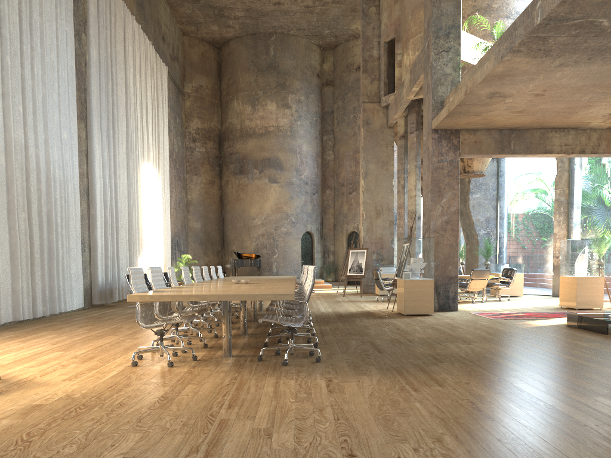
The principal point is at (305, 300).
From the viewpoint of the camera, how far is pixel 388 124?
17.8m

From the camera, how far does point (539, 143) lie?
1109cm

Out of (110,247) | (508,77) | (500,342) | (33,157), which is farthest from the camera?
(110,247)

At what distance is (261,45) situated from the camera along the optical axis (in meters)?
23.9

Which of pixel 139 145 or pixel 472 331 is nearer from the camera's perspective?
pixel 472 331

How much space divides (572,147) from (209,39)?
18990 mm

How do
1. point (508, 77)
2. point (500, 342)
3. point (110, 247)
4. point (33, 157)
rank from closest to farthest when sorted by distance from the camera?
1. point (500, 342)
2. point (508, 77)
3. point (33, 157)
4. point (110, 247)

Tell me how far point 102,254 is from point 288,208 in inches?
489

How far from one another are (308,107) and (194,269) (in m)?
18.2

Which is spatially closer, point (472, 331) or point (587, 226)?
point (472, 331)

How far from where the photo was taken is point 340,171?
25.6m

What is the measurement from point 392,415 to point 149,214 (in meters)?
15.7

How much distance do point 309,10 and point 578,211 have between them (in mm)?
18041

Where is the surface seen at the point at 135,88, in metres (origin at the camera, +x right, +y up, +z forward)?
(-5.28, 6.57, 16.29)

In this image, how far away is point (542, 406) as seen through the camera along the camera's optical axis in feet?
12.4

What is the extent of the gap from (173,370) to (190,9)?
20995mm

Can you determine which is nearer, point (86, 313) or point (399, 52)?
point (86, 313)

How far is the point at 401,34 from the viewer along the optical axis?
55.3 ft

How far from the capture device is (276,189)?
79.8ft

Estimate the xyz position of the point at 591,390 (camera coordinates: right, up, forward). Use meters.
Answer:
(2.32, -0.73, 4.25)

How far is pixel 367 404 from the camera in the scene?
389 centimetres

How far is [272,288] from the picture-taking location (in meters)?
6.16

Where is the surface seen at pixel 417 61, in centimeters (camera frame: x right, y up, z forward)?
(287, 612, 1343)
